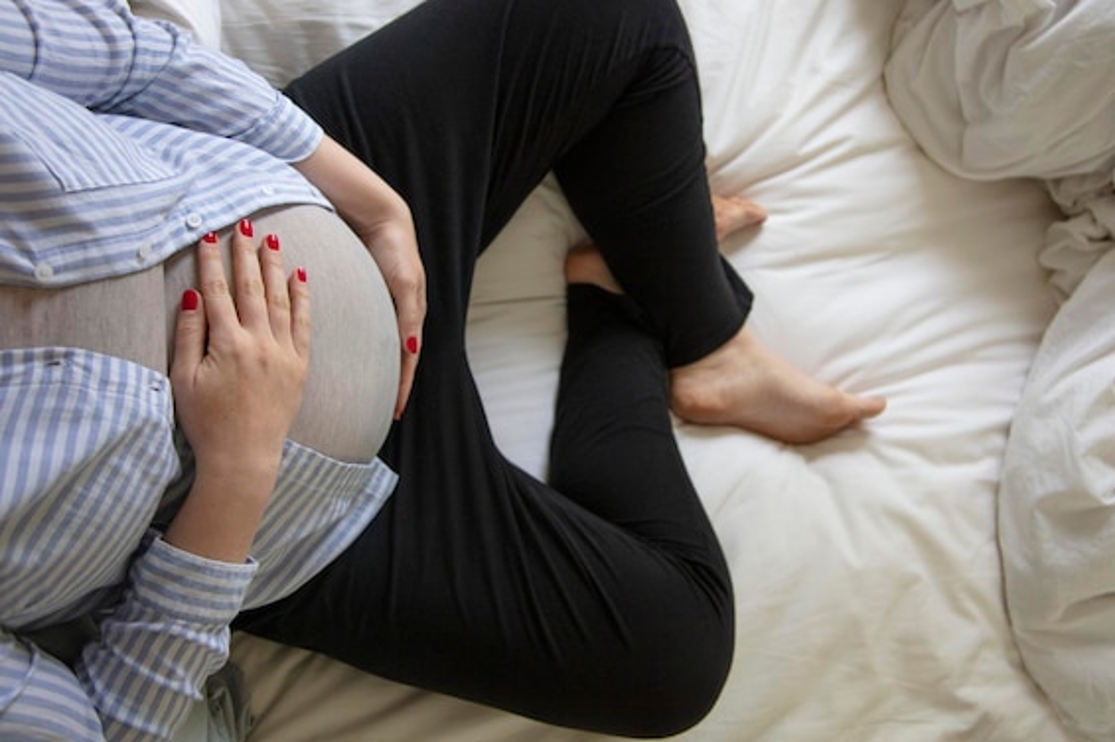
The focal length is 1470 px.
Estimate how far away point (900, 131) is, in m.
1.532
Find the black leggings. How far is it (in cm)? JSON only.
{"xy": [616, 470], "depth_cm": 131.1}
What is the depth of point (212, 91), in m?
1.150
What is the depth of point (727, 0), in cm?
149.1
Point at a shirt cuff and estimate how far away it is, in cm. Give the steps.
Position in the image: (190, 585)
Endpoints: (131, 575), (243, 594)
Span in the image = √((243 − 131)² + (594 − 575)²) = 114 px
Physical span ≈ 8.0 cm
Depth = focal length × physical span / span in the image = 1470 × 8.0 / 114 = 103.2 cm
